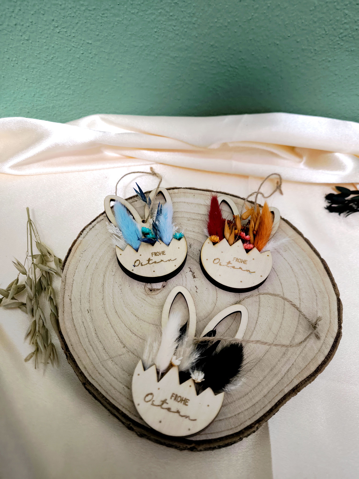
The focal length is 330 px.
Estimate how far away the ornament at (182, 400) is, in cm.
25.9
